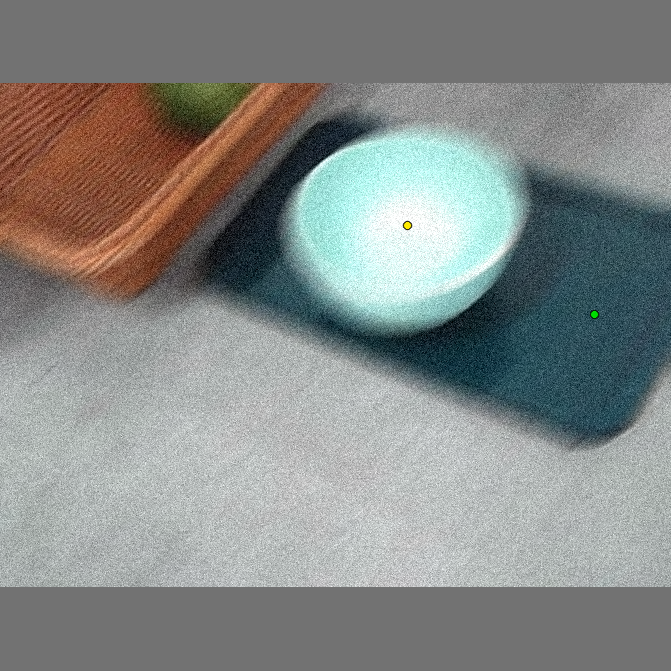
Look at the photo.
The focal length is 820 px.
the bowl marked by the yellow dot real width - 0.122 m.
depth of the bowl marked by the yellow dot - 0.474 m.
